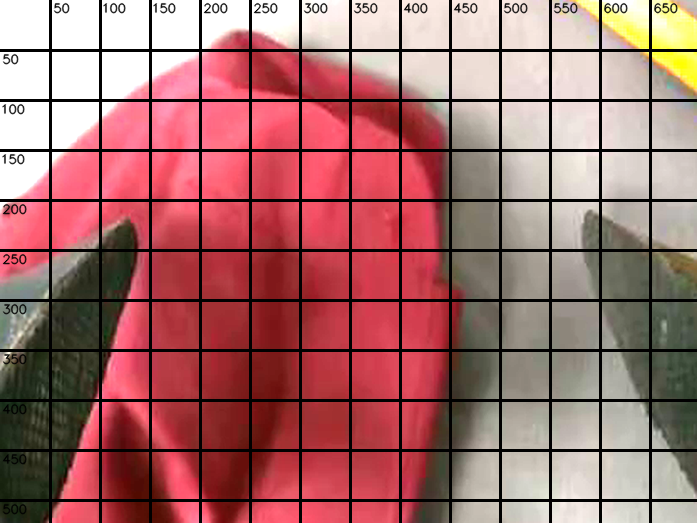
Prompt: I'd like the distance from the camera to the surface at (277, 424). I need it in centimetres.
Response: 16.1 centimeters

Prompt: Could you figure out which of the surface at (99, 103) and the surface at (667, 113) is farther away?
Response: the surface at (99, 103)

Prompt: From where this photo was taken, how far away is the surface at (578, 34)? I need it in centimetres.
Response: 16.2 centimeters

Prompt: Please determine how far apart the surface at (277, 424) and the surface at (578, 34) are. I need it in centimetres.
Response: 12.4 centimeters

